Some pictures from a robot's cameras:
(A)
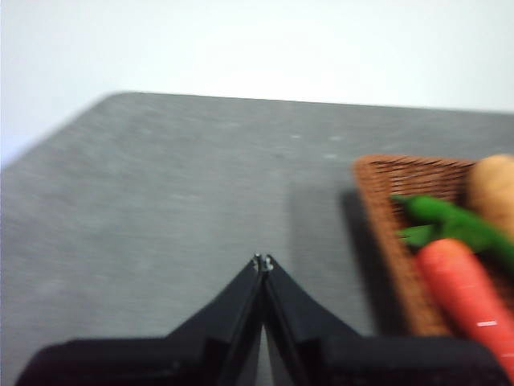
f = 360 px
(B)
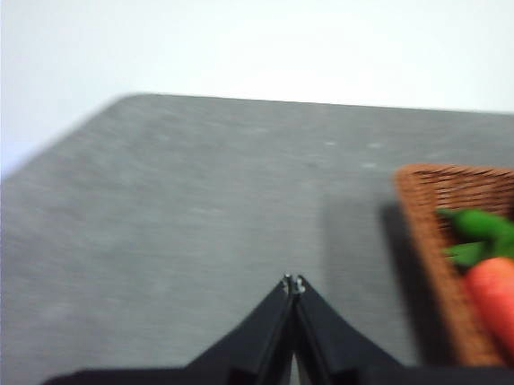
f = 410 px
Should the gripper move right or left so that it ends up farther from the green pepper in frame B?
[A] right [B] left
[B] left
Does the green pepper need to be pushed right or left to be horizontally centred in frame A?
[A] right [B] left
[B] left
